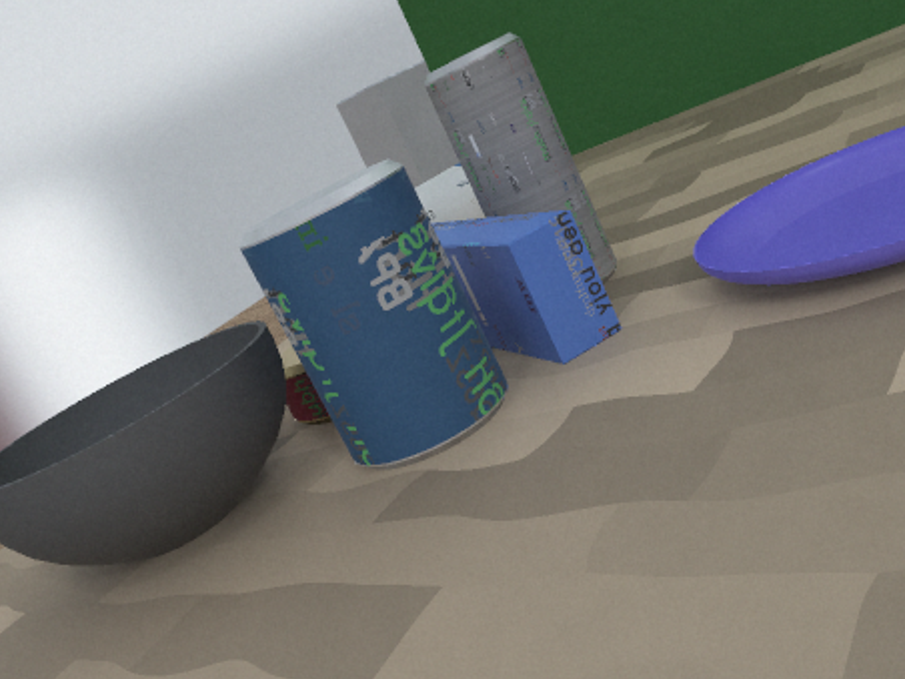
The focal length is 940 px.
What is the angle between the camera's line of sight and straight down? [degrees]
76
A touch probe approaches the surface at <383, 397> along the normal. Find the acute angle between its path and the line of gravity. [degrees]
90
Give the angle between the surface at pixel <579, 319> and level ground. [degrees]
90
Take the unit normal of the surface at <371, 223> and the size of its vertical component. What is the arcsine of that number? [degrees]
0
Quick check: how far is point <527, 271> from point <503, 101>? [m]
0.11
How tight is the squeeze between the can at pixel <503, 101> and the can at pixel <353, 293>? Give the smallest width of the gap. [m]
0.08
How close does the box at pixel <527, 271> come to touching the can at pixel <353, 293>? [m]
0.02
